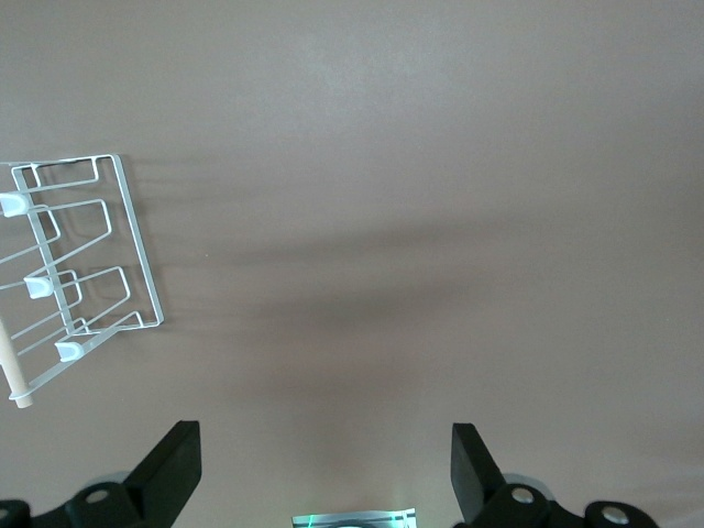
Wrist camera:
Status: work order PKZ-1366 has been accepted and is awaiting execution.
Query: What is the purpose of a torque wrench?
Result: A torque wrench is used to tighten fasteners to a specified torque.
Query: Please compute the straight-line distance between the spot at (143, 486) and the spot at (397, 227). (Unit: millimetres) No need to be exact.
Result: 447
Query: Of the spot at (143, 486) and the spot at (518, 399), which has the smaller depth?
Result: spot at (143, 486)
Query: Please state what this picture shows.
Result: The picture shows a white wire rack at the left of a plain greyish-beige surface, with two black gripper fingers and part of a shiny, pale blue-green object at the bottom edge.
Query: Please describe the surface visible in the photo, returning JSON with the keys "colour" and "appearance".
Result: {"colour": "greyish beige", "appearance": "plain and smooth, with soft shadows"}
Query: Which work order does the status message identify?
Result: Work order PKZ-1366.
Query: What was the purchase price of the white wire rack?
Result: The photo cannot show that.
